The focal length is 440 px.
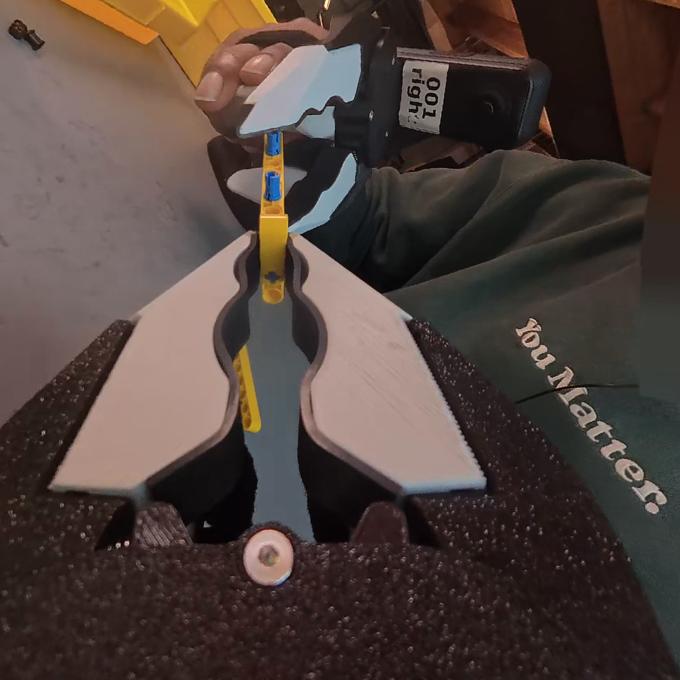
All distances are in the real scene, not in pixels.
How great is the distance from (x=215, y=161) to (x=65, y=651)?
0.38 meters

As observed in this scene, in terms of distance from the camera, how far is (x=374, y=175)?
47.7 cm

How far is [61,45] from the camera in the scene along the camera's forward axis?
23.0 cm

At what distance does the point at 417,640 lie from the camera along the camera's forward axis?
0.05 m

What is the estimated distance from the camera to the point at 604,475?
0.28 meters

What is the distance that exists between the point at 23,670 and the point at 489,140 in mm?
275

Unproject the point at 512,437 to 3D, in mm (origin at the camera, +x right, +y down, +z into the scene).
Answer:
(27, 15, 79)

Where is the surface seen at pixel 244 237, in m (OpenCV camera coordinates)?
(-0.029, -0.031, 0.121)

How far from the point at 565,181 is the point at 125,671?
1.488ft

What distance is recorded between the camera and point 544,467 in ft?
0.25

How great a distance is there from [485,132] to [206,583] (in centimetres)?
26.0

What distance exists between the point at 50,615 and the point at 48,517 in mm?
15

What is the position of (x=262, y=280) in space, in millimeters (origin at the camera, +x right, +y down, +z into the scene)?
(-26, -21, 138)

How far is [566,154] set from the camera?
4.65 metres

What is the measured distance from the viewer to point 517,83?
0.725 feet

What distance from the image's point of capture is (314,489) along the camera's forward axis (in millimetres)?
84

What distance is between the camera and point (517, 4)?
3.59m
